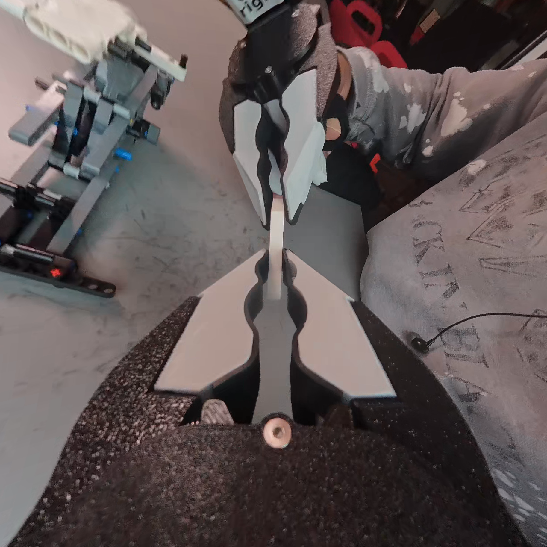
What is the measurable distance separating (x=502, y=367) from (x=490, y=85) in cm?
31.0

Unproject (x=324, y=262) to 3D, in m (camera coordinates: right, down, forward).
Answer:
(0.058, -0.012, 0.275)

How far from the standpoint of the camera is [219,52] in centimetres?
37.2

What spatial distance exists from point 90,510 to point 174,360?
0.034 meters

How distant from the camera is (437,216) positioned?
26.0 cm

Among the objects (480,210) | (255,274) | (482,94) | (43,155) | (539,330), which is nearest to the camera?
(255,274)

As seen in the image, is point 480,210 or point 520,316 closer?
point 520,316

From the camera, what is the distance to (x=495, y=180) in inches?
9.33

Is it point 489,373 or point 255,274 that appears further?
point 489,373

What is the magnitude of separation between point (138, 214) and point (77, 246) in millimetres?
47

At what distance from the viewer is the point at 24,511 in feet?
0.322

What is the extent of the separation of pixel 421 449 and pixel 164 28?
1.578ft

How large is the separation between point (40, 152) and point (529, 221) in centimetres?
36.4

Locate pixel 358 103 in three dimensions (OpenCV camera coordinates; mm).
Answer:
(96, -193, 278)

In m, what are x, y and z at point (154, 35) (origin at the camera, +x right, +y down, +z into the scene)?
(-0.148, -0.294, 0.305)

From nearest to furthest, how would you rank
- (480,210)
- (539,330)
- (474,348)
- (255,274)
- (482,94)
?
(255,274), (539,330), (474,348), (480,210), (482,94)

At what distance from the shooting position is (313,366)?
0.069 m

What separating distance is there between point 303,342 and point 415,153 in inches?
14.81

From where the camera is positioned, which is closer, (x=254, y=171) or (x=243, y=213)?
(x=254, y=171)

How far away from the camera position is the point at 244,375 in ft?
0.227

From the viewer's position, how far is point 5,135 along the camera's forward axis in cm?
16.2

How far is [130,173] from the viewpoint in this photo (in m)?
0.198

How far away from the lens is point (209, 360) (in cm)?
7.1
